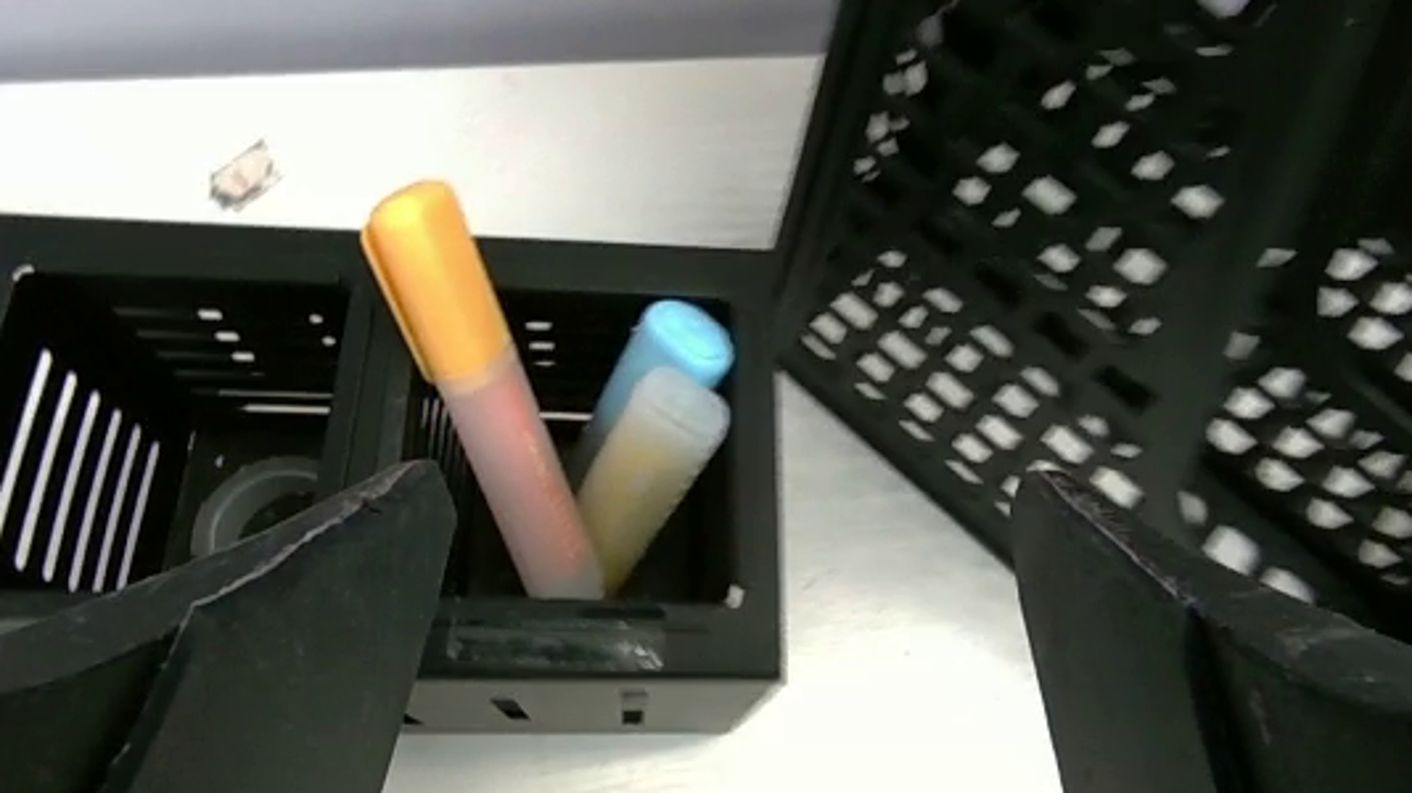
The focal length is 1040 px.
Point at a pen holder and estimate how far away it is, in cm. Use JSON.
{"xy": [157, 389], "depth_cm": 29.8}
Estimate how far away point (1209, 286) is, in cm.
21.9
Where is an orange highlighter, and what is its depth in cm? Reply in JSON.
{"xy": [421, 247], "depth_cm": 21.5}
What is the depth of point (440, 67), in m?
0.451
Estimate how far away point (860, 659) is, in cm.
35.5
